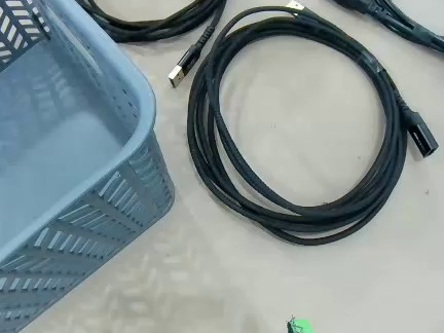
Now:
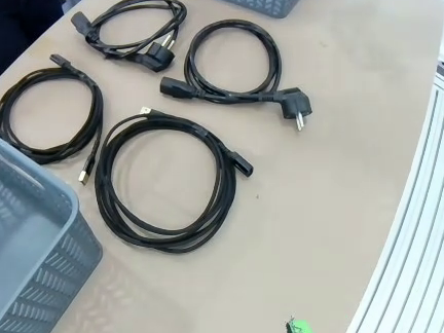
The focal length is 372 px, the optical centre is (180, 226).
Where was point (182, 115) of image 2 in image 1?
[348, 32]
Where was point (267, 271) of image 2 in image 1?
[407, 312]
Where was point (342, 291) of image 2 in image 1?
out of view
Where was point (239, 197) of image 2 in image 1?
[403, 184]
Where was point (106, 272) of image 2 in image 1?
[170, 235]
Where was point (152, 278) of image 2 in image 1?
[240, 267]
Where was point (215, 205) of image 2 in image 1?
[373, 183]
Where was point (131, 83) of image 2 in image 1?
out of view
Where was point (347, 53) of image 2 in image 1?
out of view
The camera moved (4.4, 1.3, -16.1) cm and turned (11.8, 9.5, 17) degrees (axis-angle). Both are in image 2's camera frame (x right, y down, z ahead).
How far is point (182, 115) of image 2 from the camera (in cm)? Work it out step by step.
Match in image 1: (348, 32)
Lens distortion: too large to triangulate
Depth by eye ≈ 46.3 cm
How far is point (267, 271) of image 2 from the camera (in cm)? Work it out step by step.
Match in image 1: (407, 312)
Lens distortion: too large to triangulate
Depth by eye ≈ 39.4 cm
